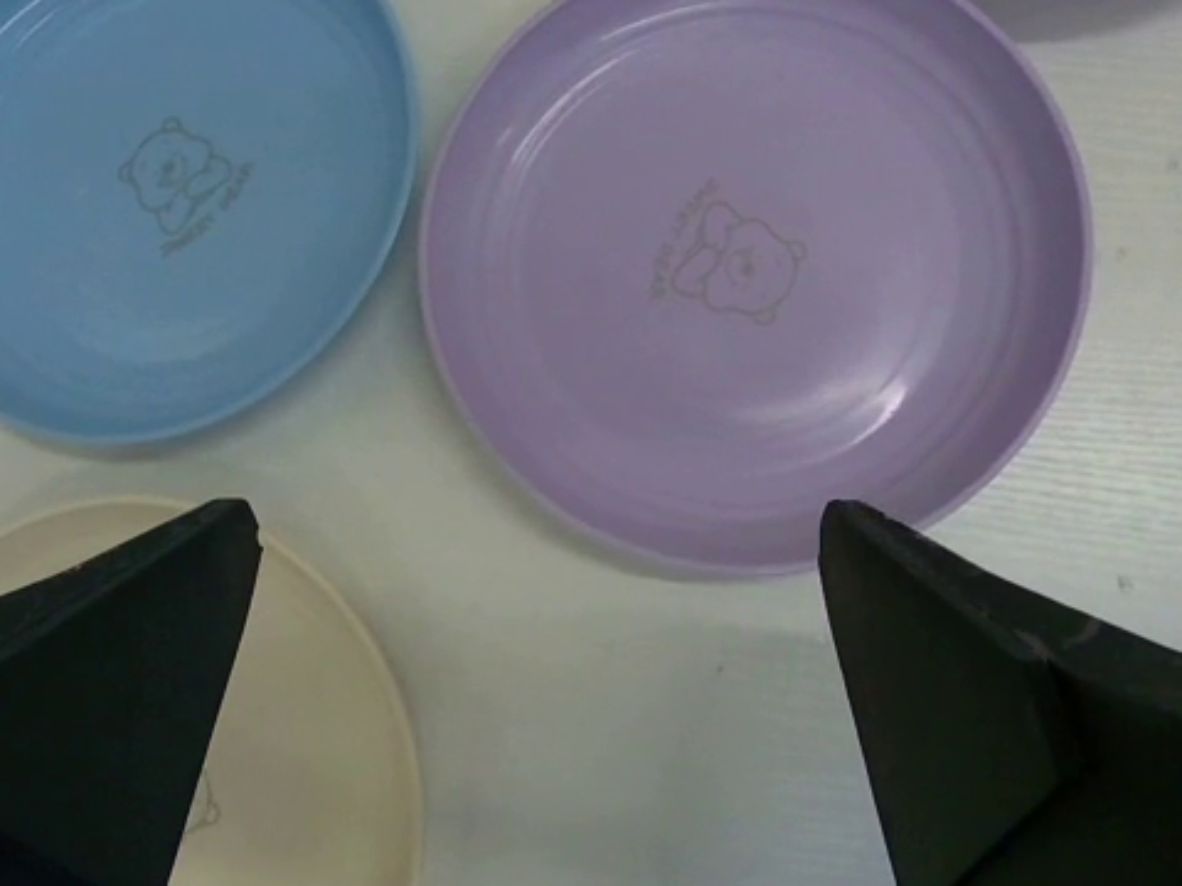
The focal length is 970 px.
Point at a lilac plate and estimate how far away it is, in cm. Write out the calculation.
Position in the image: (754, 257)
Opposite edges: (441, 371), (1065, 134)
Apparent size = √((1065 − 441)² + (371 − 134)²) = 667 px
Actual size ≈ 19.8 cm
Distance from the camera = focal length × actual size ÷ apparent size = 970 × 19.8 ÷ 667 = 28.8 cm
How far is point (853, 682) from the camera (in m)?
0.133
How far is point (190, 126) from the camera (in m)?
0.343
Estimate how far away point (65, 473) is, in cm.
33.4
